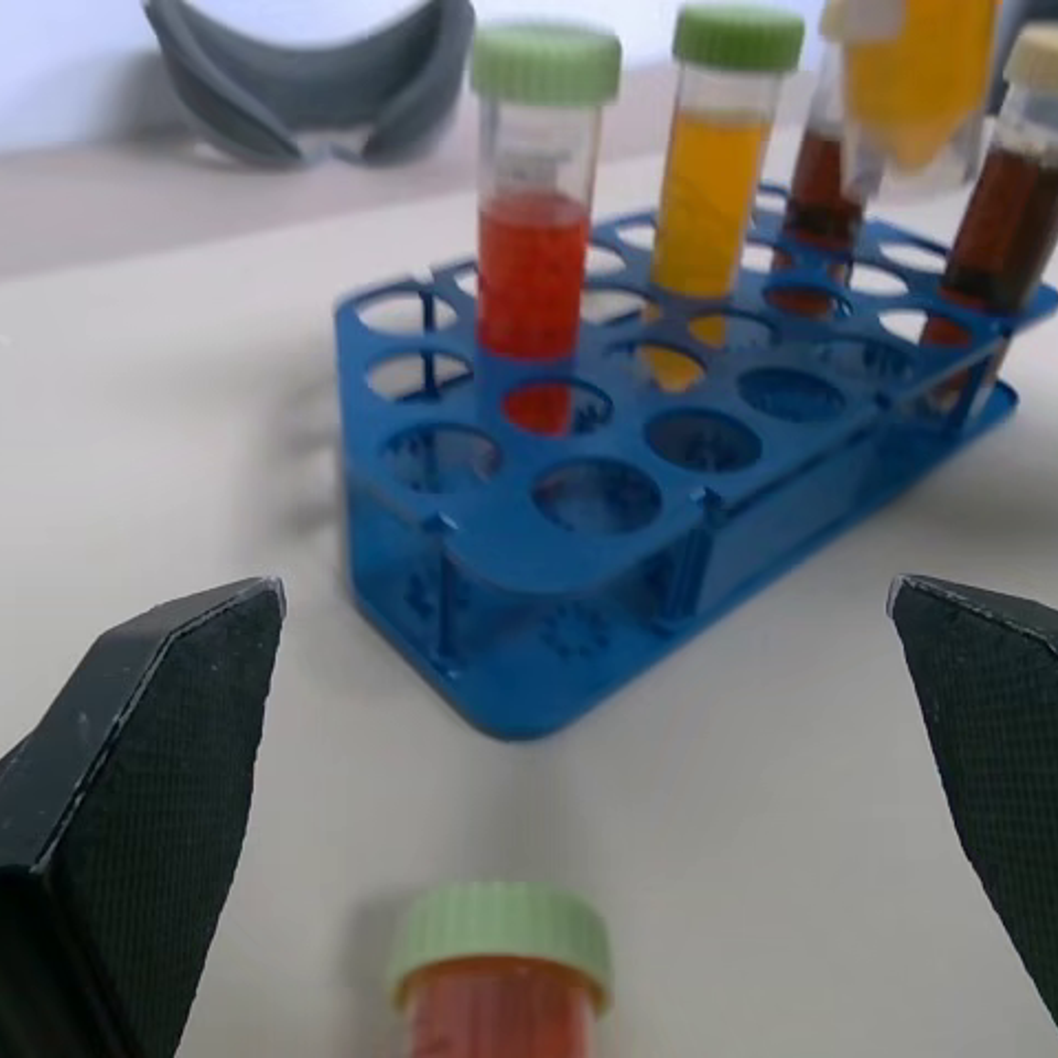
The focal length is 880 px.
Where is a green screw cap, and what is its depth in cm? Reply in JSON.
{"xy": [516, 920], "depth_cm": 13.4}
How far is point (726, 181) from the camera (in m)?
0.25
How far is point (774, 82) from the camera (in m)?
0.23
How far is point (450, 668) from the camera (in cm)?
19.9
